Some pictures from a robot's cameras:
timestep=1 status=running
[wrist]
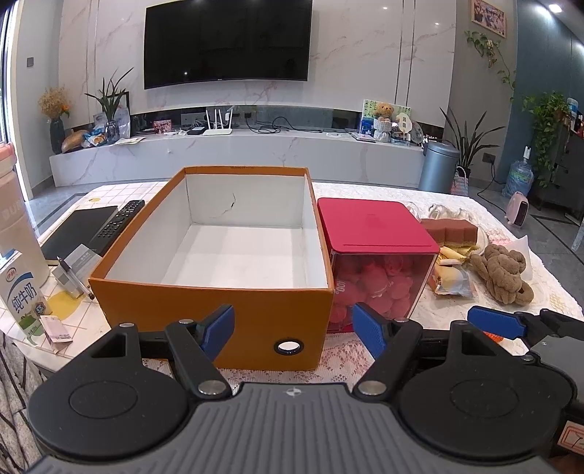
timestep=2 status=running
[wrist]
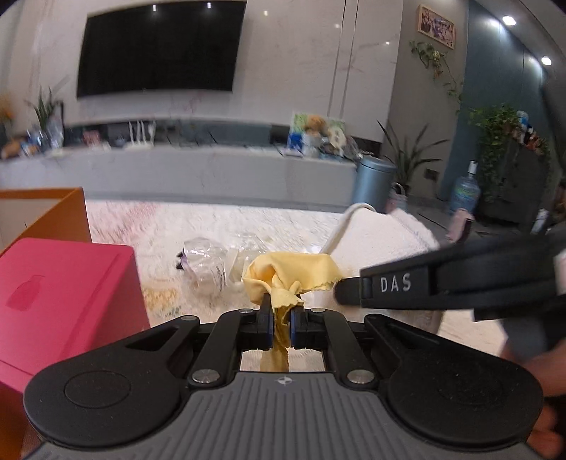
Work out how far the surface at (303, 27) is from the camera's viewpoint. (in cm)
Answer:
Roughly 134.0 cm.
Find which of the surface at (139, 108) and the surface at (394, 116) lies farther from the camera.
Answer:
The surface at (394, 116).
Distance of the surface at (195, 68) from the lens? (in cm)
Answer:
Roughly 131.5 cm.
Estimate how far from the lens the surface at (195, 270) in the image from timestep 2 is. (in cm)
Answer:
Roughly 26.5 cm.
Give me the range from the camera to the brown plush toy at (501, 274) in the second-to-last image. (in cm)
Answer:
Roughly 31.3 cm.
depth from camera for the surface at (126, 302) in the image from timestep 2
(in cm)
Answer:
Roughly 13.5 cm.
